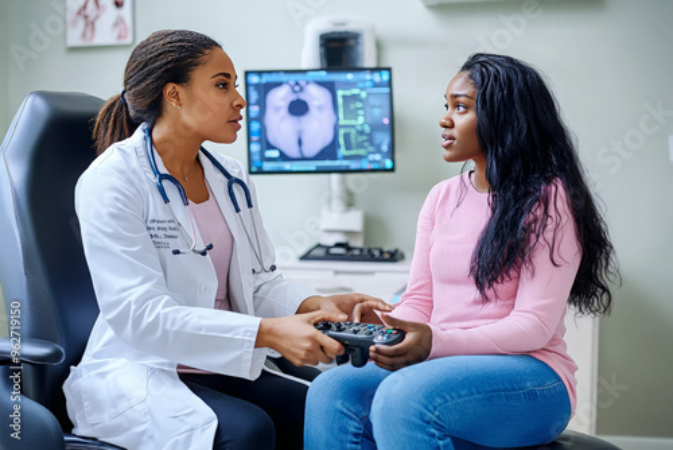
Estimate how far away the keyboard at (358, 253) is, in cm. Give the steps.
Edges: (305, 252), (404, 255)
Physical size ≈ 32.7 cm
Size in pixels = sqrt((404 - 305)^2 + (255 - 252)^2) = 99 px
Focal length ≈ 730 px
Distance from the camera = focal length * physical size / size in pixels = 730 * 32.7 / 99 = 241.1 cm
